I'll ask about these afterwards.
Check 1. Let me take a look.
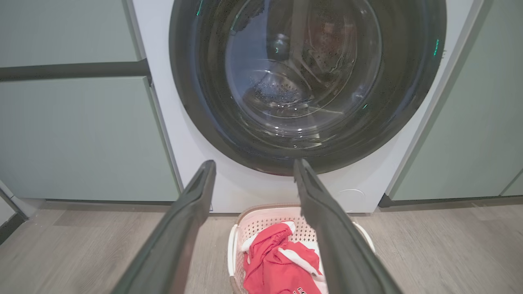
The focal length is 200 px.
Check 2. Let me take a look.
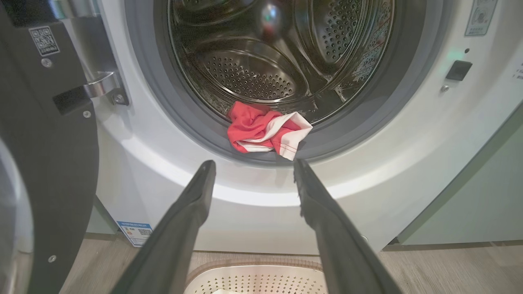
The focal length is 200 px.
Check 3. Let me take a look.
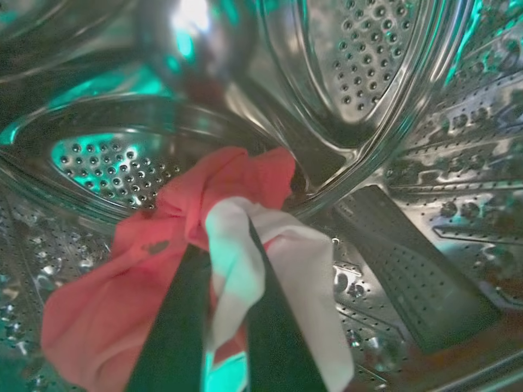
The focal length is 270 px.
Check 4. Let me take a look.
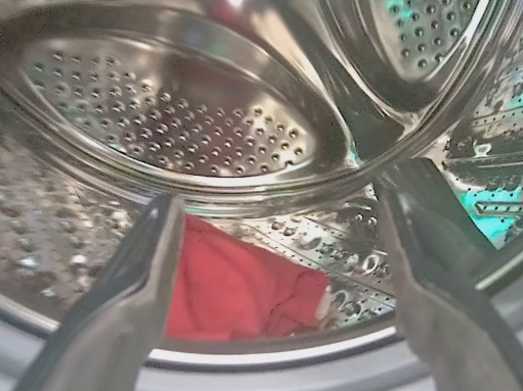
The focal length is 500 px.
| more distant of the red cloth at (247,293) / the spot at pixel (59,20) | the spot at pixel (59,20) |
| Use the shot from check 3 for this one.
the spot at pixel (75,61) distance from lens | 23.9 centimeters |
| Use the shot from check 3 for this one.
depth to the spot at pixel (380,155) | 36.0 centimeters |
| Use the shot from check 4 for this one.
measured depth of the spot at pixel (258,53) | 49.7 centimeters |
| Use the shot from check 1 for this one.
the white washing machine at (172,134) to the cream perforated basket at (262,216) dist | 31.3 centimeters |
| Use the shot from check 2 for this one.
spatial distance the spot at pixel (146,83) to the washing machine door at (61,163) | 11.8 centimeters |
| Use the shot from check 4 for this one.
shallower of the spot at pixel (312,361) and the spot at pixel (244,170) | the spot at pixel (312,361) |
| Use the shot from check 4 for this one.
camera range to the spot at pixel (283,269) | 40.4 centimeters |
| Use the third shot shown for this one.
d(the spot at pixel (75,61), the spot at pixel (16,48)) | 4.9 centimeters |
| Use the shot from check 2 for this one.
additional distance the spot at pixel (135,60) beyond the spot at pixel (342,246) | 15.9 centimeters |
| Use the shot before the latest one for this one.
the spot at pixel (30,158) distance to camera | 24.5 centimeters |
